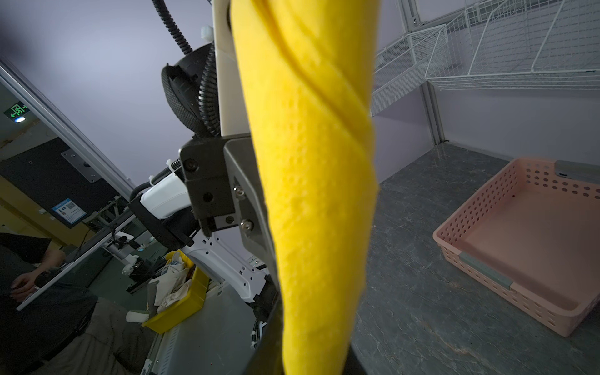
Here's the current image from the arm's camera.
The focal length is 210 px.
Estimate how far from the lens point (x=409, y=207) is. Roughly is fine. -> From the viewpoint of this photo, point (x=409, y=207) is 65cm away.
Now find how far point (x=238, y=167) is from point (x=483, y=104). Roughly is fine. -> The actual distance between point (x=483, y=104) and point (x=238, y=167) is close to 78cm.
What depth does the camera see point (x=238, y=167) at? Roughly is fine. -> From where the picture was taken, point (x=238, y=167) is about 10cm away.
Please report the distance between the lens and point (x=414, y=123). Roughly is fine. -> Along the camera's viewing axis, point (x=414, y=123) is 81cm out.
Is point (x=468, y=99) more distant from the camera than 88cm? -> no
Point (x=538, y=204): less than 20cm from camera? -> no
